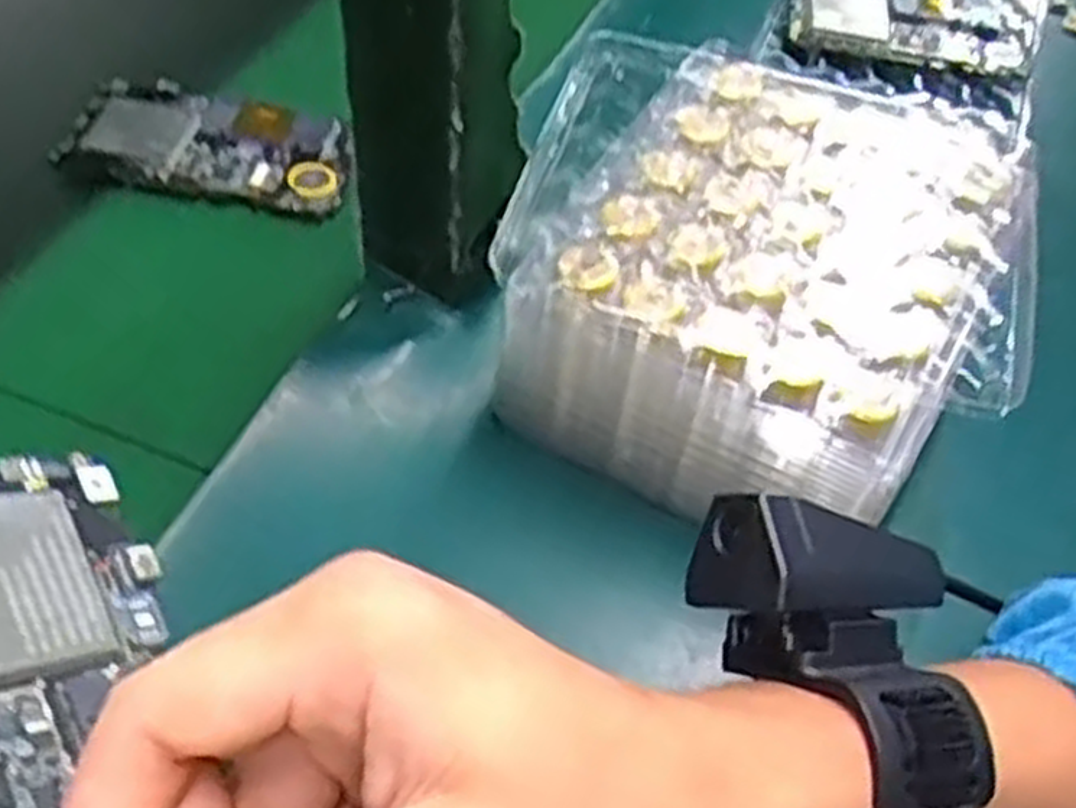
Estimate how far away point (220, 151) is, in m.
0.50
